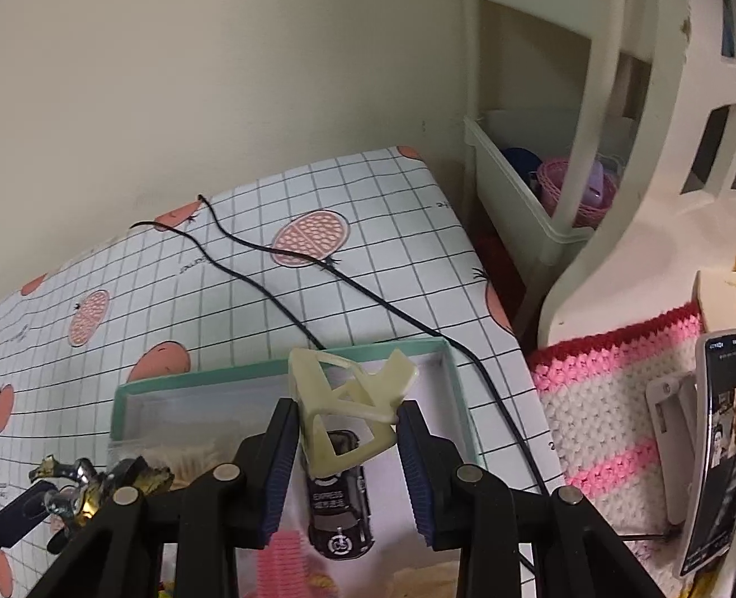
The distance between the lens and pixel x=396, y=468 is 174 mm.
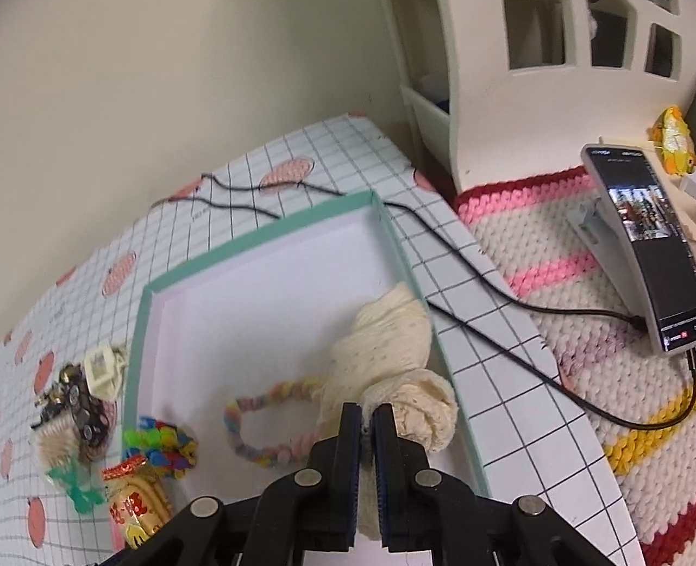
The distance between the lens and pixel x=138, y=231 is 419 mm.
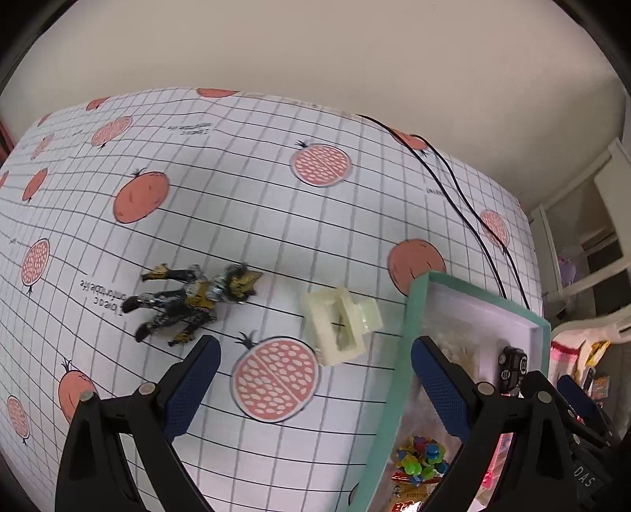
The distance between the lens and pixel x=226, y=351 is 163 mm.
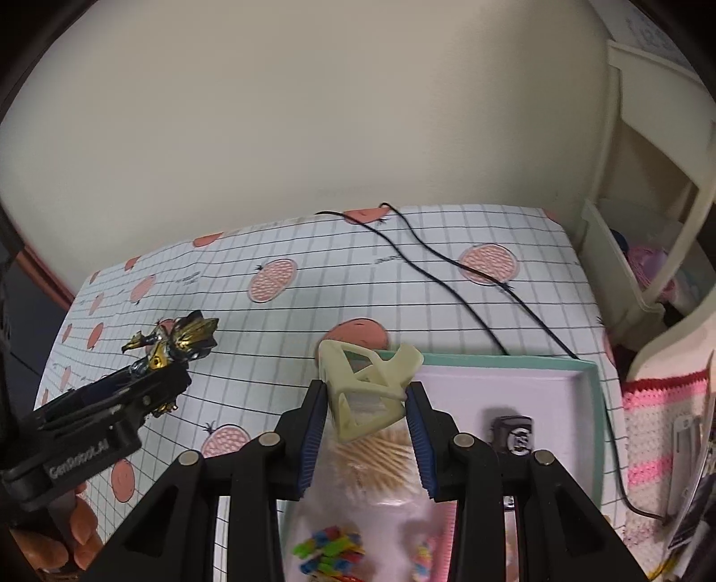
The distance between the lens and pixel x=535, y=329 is 222 mm.
